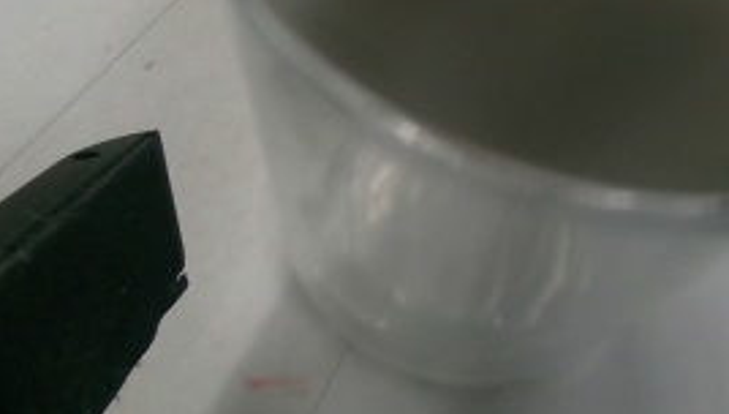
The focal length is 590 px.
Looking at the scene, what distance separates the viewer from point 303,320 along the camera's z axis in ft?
0.45

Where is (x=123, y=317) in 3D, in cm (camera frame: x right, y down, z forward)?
(-3.0, 1.4, 8.0)

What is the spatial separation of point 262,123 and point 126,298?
8.7 cm

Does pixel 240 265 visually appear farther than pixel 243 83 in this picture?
No

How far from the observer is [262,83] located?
0.547ft

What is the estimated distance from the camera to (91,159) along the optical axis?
0.267 ft

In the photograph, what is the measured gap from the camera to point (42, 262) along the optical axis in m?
0.07

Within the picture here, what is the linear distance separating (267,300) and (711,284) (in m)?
0.11

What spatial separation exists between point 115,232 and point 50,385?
19 mm

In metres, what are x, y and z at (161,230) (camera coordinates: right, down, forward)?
(-0.028, 0.003, 0.087)

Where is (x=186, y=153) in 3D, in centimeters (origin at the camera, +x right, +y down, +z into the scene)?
(-4.4, -1.3, 15.5)

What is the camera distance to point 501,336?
0.422 feet

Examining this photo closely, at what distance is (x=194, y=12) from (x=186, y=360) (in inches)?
3.95

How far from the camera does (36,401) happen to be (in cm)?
6.6

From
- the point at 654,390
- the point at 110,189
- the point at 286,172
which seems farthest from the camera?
the point at 286,172

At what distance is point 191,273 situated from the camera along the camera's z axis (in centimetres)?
14.1

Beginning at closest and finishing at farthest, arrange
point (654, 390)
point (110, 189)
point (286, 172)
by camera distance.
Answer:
1. point (110, 189)
2. point (654, 390)
3. point (286, 172)

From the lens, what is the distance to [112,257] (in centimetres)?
7.7

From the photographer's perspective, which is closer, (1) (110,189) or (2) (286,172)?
(1) (110,189)

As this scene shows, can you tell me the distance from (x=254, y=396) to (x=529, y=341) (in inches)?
2.41

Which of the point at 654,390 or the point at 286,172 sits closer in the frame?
the point at 654,390

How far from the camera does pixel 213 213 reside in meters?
0.15
